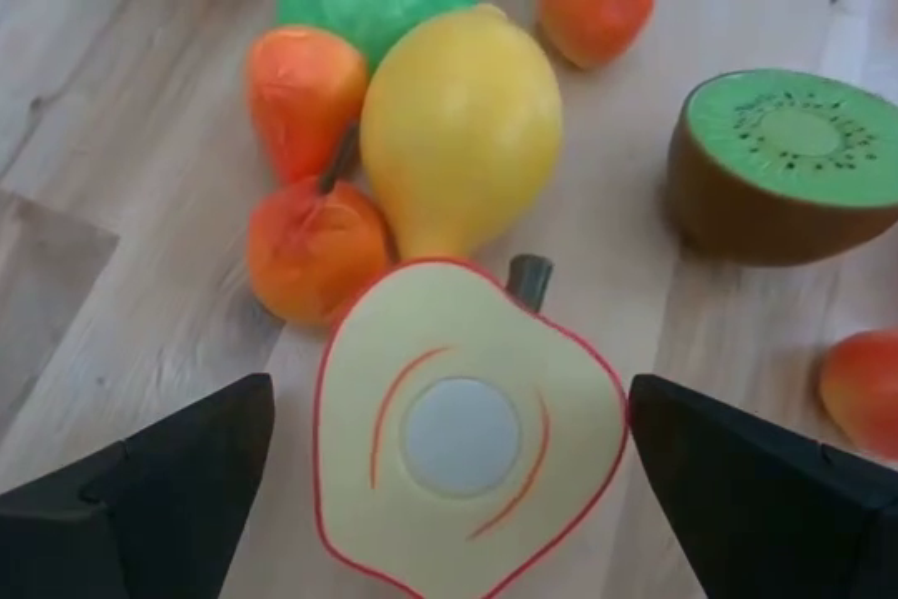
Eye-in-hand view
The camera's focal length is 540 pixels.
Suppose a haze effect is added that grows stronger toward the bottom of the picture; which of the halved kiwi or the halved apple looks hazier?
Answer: the halved apple
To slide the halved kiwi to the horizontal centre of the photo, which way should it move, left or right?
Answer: left
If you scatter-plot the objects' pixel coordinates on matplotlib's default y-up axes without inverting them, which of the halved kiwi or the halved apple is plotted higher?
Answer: the halved apple
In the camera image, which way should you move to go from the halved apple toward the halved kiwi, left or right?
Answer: right
